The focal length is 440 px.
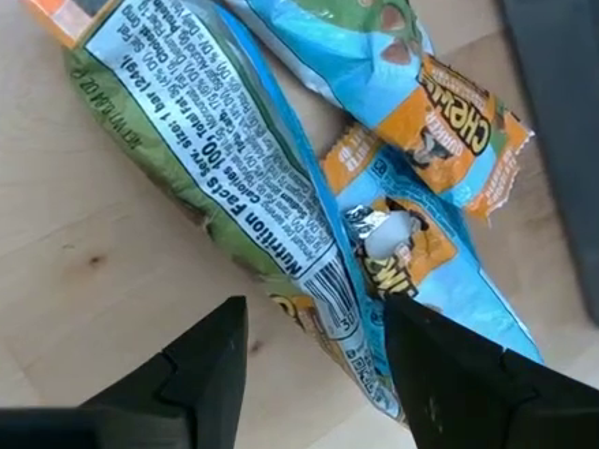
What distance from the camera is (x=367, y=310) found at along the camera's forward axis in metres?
0.118

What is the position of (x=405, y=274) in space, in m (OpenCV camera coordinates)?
(0.031, 0.015, 0.131)

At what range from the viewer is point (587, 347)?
19.9cm

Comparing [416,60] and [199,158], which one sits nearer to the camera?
[199,158]

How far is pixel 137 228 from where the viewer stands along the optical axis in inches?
4.27

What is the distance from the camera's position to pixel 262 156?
0.338 feet

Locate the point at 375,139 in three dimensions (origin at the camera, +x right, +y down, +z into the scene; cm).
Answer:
(2.2, -2.5, 13.2)

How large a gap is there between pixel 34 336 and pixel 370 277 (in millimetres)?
89

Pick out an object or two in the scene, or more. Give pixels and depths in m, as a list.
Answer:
- green-backed granola bar [221, 150]: 0.099 m

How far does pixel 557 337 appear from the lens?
18.9cm

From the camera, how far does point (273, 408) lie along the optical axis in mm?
131

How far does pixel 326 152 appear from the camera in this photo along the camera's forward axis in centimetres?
13.0

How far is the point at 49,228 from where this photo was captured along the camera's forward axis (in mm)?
100

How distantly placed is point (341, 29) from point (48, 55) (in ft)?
0.229

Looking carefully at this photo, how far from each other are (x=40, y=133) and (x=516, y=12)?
15.1cm

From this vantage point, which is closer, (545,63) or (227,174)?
(227,174)

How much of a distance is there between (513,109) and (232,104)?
0.371ft

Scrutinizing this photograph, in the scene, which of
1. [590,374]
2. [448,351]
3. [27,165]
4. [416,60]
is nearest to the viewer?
[448,351]
